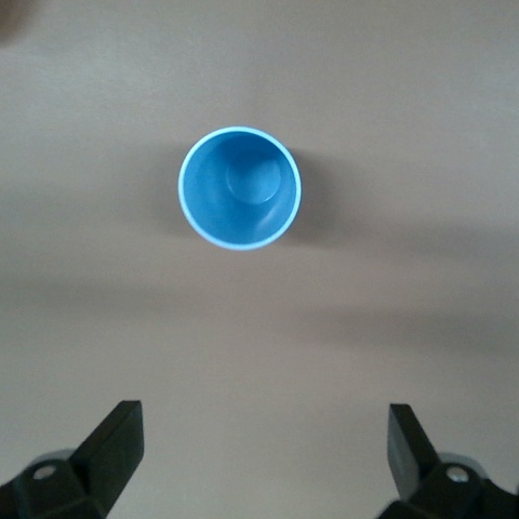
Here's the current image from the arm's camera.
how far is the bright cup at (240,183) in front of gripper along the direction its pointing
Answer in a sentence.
Along the gripper's pointing direction, the bright cup at (240,183) lies ahead of the fingertips by 221mm.

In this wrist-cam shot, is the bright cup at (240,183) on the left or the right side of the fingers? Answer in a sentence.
Aligning the TCP with the bright cup at (240,183) requires a shift to the left.

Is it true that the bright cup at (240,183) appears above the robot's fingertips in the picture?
Yes.

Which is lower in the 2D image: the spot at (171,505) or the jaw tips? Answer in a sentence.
In the 2D image, the spot at (171,505) appears lower than the jaw tips.

